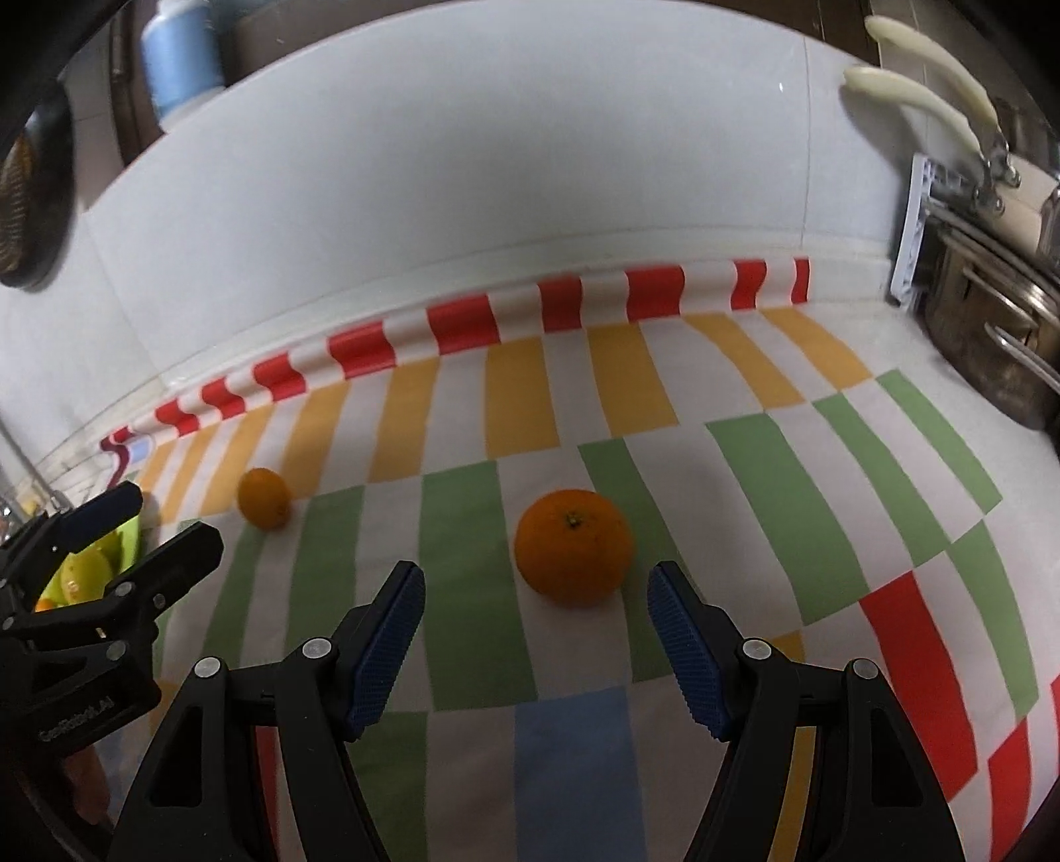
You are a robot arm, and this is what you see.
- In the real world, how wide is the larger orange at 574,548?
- approximately 4.1 cm
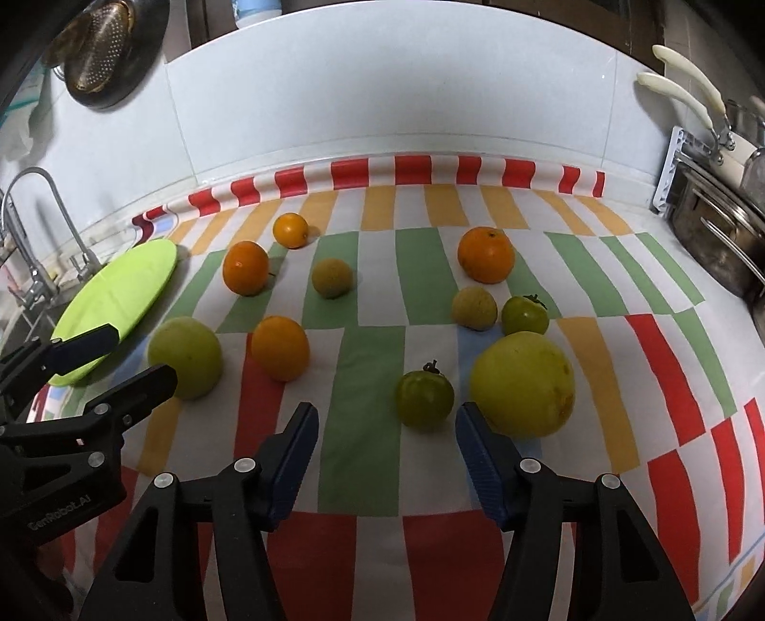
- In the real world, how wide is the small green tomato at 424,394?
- approximately 2.7 cm
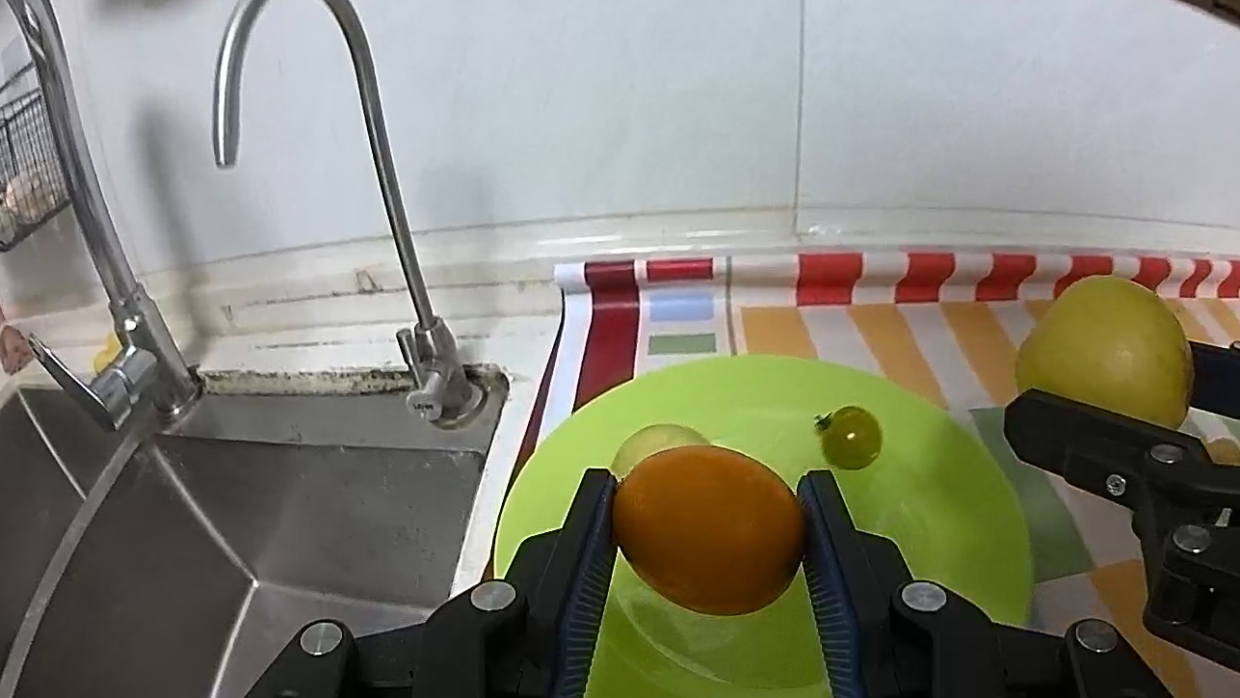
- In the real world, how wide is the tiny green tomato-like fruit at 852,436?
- approximately 2.8 cm
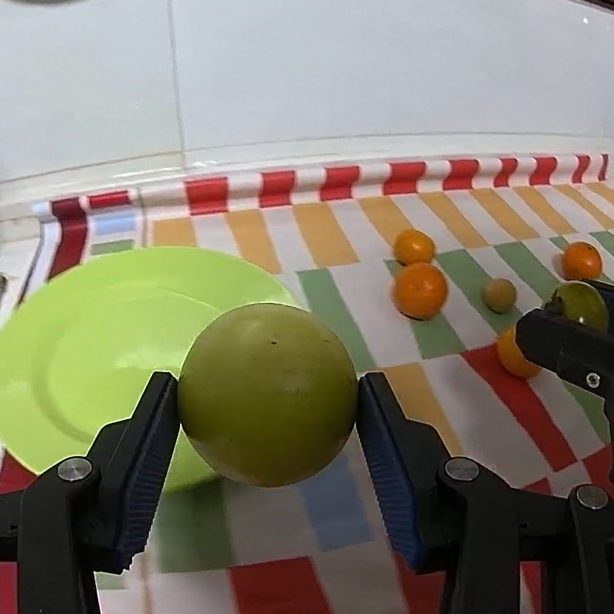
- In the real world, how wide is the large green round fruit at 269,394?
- approximately 4.4 cm
